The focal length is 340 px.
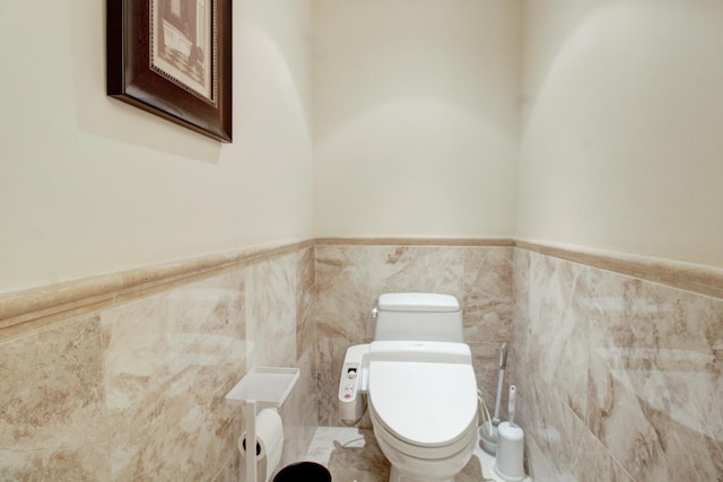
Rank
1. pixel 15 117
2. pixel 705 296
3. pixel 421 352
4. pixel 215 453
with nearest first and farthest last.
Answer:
pixel 15 117
pixel 705 296
pixel 215 453
pixel 421 352

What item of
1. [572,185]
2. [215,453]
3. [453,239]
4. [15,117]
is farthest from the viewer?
[453,239]

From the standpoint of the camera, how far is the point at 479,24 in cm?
183

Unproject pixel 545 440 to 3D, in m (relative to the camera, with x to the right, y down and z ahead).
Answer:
(0.76, 0.83, 1.41)

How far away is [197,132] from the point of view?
81 cm

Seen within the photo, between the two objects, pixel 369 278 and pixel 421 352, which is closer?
pixel 421 352

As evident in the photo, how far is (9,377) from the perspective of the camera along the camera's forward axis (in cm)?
41

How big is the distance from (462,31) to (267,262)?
5.32ft

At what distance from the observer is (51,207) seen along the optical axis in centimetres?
48

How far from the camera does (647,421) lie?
831 millimetres

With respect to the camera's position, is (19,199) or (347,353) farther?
(347,353)

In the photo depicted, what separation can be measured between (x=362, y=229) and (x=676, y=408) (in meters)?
1.42

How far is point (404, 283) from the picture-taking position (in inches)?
74.5

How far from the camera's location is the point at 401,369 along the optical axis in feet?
4.74

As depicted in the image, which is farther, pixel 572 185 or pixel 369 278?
pixel 369 278

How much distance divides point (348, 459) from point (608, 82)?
6.16 ft

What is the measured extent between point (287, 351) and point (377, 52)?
5.29 feet

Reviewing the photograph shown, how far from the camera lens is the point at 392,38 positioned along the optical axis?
186cm

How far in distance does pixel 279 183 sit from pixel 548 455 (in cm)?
154

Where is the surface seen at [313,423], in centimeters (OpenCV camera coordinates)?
(-26, 100, 185)

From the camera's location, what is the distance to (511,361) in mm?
1853

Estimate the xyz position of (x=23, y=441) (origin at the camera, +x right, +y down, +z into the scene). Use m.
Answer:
(-0.43, 0.26, 0.43)

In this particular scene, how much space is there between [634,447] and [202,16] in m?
1.51
